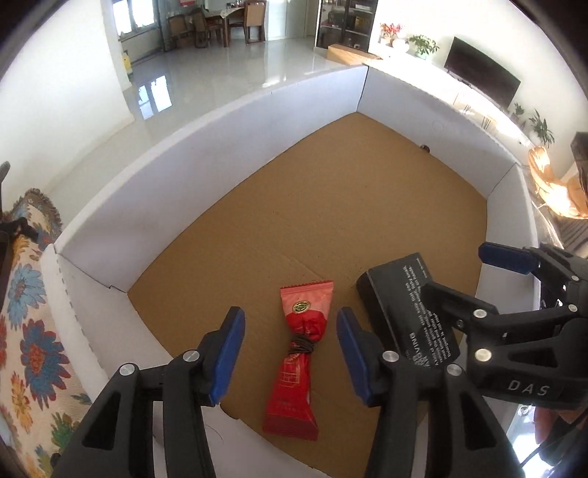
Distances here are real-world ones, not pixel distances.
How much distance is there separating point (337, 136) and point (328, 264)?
8.22 inches

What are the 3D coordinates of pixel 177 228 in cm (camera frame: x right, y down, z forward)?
(-11.1, -2.7, 20.7)

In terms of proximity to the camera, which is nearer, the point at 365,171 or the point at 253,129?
the point at 253,129

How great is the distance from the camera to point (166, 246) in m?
0.207

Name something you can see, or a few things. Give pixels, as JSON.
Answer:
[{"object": "television", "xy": [481, 74]}, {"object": "floral cloth", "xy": [28, 331]}]

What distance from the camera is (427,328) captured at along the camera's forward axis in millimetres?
148

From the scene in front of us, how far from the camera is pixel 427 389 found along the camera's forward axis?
61 mm

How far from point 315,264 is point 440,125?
30.9 cm

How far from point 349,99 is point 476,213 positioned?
0.895 feet

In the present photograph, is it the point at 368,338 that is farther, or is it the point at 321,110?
the point at 321,110

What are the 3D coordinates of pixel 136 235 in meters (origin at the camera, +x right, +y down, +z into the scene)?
(-0.134, -0.017, 0.167)

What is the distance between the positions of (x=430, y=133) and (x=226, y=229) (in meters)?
0.350

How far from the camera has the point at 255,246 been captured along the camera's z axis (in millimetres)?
212

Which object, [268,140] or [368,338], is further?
[268,140]

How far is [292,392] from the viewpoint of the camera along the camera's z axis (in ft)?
0.430

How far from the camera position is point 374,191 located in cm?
25.2

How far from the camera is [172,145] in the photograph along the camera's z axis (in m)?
0.145

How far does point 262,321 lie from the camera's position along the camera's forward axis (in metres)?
0.181
